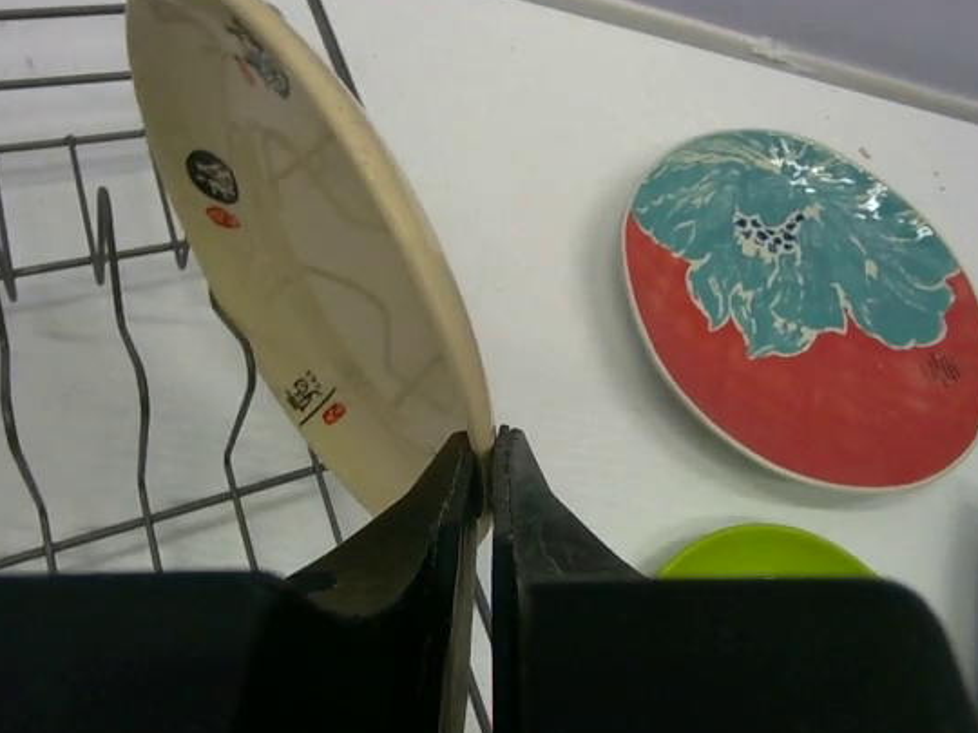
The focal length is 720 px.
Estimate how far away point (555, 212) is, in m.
0.380
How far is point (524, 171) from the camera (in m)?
0.387
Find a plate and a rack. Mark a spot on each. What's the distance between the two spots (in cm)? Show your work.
Plate: pixel (806, 312), depth ≈ 38.0 cm
Rack: pixel (0, 276), depth ≈ 28.9 cm
Gap in the image plane ≈ 36.6 cm
Depth gap = 38.0 - 28.9 = 9.1 cm
Distance = √(gap in the image plane² + depth gap²) = √(36.6² + 9.1²) = 37.7 cm
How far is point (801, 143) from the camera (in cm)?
41.7
